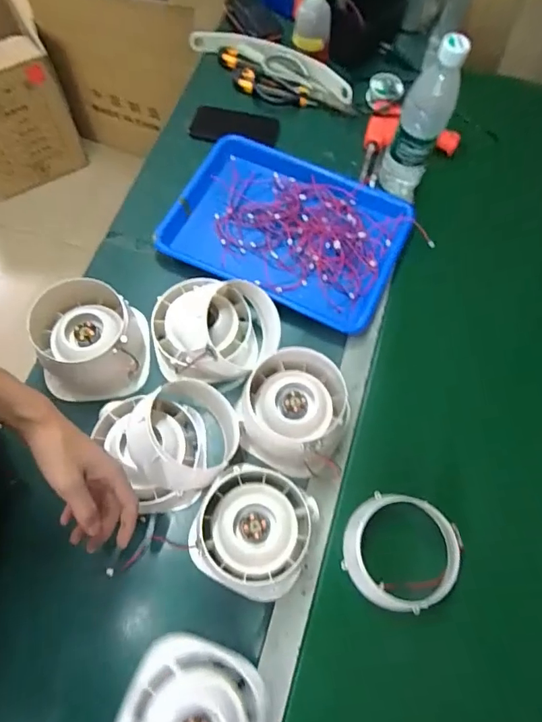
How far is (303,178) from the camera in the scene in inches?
29.60

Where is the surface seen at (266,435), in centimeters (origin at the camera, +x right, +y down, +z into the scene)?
(-0.5, 8.4, 52.4)

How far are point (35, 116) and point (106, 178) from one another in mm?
278

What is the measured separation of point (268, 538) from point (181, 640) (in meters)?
0.140

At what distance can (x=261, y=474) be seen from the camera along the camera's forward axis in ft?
1.821

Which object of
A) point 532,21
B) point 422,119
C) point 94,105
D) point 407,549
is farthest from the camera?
point 94,105

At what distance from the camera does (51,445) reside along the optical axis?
1.338 ft

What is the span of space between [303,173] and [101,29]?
3.119 ft

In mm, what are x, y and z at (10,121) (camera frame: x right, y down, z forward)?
(-775, -709, 1406)

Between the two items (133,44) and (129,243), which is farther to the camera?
(133,44)

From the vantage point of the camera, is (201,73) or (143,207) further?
(201,73)

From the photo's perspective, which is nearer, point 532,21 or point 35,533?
point 35,533

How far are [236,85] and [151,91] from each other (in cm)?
77.3

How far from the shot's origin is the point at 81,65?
1.415 metres

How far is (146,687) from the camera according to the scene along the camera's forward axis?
45.2 cm

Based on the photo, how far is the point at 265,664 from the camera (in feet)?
1.686

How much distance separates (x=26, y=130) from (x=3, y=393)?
1373 millimetres

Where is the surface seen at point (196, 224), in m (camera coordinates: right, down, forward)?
(-0.114, -0.208, 0.726)

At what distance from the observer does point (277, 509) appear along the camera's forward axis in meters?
0.525

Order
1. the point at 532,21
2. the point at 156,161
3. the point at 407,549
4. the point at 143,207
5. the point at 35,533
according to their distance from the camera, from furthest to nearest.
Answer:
the point at 532,21
the point at 156,161
the point at 143,207
the point at 407,549
the point at 35,533

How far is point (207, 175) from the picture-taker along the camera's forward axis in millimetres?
747

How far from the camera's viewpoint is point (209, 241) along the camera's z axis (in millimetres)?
720

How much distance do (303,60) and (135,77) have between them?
804mm
